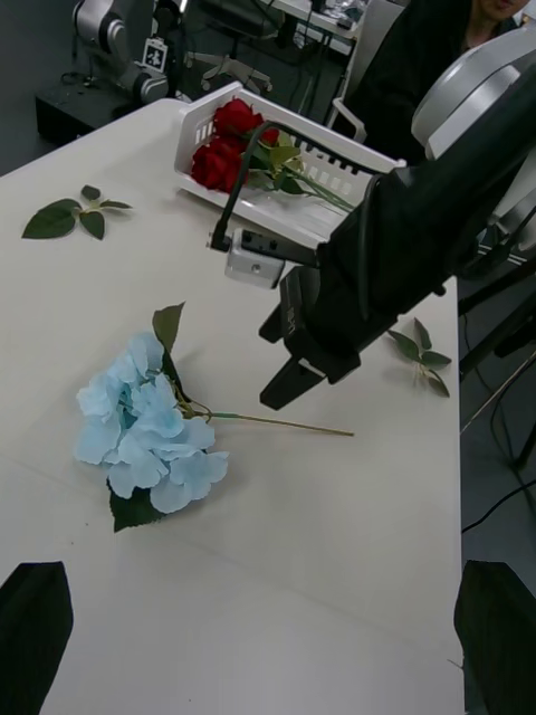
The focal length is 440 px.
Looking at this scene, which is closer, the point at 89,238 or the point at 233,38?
the point at 89,238

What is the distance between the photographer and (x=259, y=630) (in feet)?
1.155

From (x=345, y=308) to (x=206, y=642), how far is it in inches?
10.95

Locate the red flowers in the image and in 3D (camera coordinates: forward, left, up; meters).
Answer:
(225, 141), at (0.732, 0.068, 0.364)

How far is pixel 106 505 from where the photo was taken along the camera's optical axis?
379 millimetres

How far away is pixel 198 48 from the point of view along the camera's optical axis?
3503 mm

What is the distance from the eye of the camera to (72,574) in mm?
338

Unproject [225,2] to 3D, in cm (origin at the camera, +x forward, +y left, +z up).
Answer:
(286.6, 26.9, 235.4)

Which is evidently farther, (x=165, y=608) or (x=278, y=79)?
(x=278, y=79)

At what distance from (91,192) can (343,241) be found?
49.6 centimetres

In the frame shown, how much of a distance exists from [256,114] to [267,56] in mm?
3868

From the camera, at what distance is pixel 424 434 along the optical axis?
54.9 cm

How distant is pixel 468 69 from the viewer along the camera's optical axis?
271mm

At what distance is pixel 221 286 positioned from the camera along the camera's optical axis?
2.024ft

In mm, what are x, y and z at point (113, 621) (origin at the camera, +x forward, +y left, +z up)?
(327, 115, -199)

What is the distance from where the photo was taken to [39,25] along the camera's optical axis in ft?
9.787

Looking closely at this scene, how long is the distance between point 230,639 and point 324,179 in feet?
2.653

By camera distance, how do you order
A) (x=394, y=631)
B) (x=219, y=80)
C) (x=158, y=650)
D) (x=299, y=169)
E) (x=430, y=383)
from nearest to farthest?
(x=158, y=650) → (x=394, y=631) → (x=430, y=383) → (x=299, y=169) → (x=219, y=80)
